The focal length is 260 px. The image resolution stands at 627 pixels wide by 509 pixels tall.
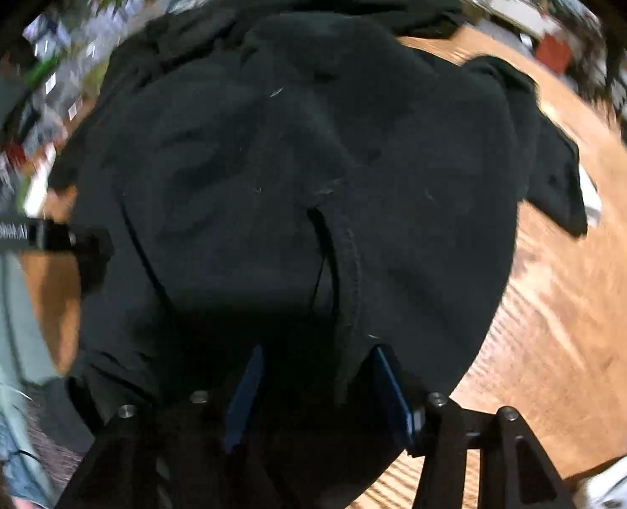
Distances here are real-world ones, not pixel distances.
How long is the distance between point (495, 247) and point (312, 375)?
0.117 metres

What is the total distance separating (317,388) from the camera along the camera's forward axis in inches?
4.16

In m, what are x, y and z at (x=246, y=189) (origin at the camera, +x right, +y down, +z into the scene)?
(-0.032, -0.032, 0.120)

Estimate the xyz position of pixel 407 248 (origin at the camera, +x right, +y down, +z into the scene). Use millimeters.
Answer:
(44, -3, 117)

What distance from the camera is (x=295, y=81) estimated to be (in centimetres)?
12.7

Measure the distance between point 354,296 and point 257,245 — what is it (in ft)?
0.162

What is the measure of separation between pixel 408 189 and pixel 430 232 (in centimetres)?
2.4

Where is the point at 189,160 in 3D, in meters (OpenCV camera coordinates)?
(-0.065, -0.051, 0.121)

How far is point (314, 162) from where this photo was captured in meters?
0.121

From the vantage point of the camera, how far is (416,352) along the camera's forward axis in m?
0.110

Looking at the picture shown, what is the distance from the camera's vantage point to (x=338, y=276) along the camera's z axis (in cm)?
11.4

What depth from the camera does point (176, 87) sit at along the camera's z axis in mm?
129

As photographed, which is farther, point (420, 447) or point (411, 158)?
point (411, 158)

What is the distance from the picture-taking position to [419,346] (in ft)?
0.363

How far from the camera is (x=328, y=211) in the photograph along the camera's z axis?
11.8 centimetres

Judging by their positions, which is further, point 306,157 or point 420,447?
point 306,157

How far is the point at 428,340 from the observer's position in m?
0.111

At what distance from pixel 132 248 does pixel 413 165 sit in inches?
6.04

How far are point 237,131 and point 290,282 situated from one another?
84 millimetres

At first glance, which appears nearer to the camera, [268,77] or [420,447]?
[420,447]

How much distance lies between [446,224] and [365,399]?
0.307ft
